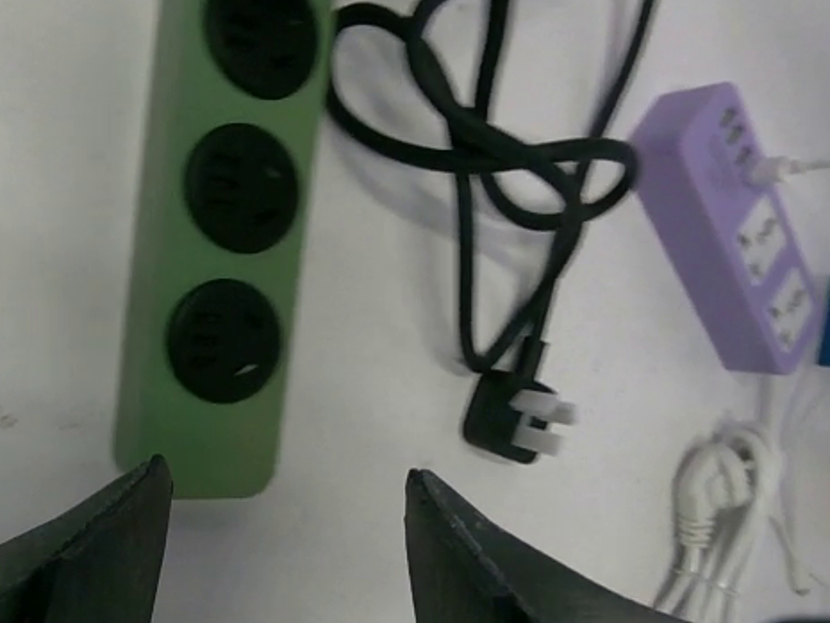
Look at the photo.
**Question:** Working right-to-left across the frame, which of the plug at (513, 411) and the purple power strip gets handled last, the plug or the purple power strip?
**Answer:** the plug

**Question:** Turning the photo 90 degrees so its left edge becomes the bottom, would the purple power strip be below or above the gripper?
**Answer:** above

